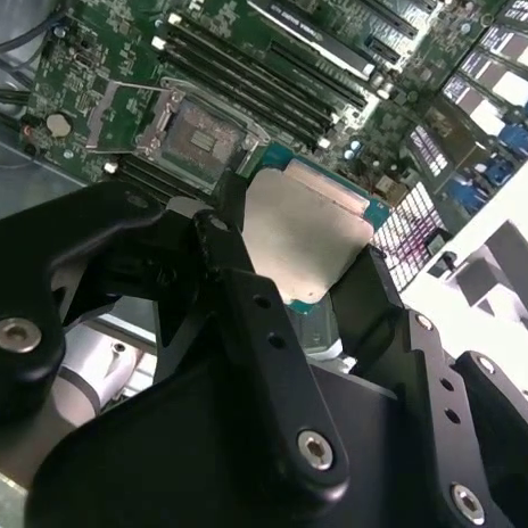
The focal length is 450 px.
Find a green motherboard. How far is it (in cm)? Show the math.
Position in the image: (182, 79)
Opposite edges: (33, 91), (438, 91)
Size in pixels = 438 - 33 = 405 px
True size: about 33.2 cm
Distance from the camera = focal length * true size / size in pixels = 450 * 33.2 / 405 = 36.9 cm
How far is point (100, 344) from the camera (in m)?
0.489
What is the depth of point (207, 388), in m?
0.074
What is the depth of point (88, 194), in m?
0.097
